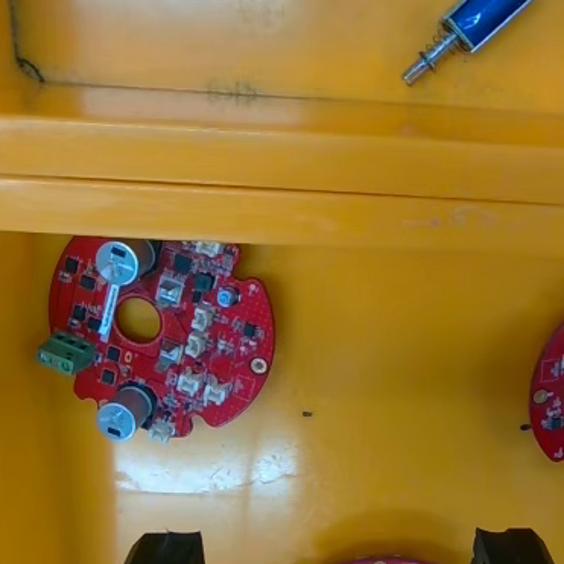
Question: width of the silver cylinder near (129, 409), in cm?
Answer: 2.1 cm

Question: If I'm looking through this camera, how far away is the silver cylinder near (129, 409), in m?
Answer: 0.222 m

